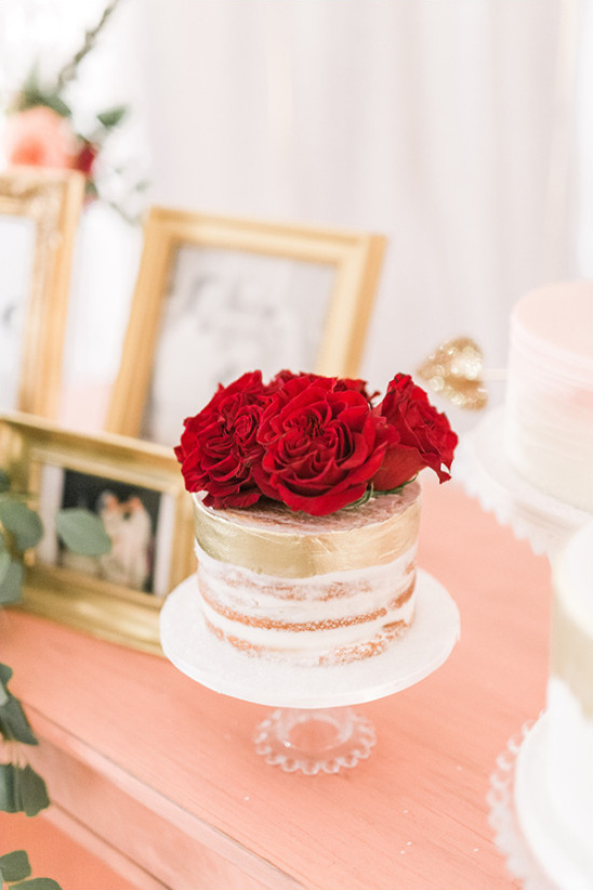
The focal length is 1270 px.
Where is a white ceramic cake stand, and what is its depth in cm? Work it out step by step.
Position in the image: (310, 691)
Edges: (167, 656), (435, 669)
Apparent size = √((435 − 167)² + (669 − 656)²) = 268 px
Physical size ≈ 17.5 cm
Distance from the camera = focal length × physical size / apparent size = 1270 × 17.5 / 268 = 82.9 cm
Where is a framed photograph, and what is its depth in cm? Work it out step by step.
Position in the image: (236, 312)
Edges: (117, 377), (383, 245)
Apparent size = √((383 − 117)² + (377 − 245)²) = 297 px
Physical size ≈ 29.1 cm
Distance from the camera = focal length × physical size / apparent size = 1270 × 29.1 / 297 = 124.4 cm
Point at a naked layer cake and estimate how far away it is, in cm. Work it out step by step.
Position in the image: (310, 512)
Edges: (290, 662), (329, 378)
Apparent size = √((329 − 290)² + (662 − 378)²) = 287 px
Physical size ≈ 17.7 cm
Distance from the camera = focal length × physical size / apparent size = 1270 × 17.7 / 287 = 78.3 cm
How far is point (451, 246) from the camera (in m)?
1.694
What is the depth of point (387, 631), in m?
0.811
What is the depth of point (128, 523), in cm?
105.1
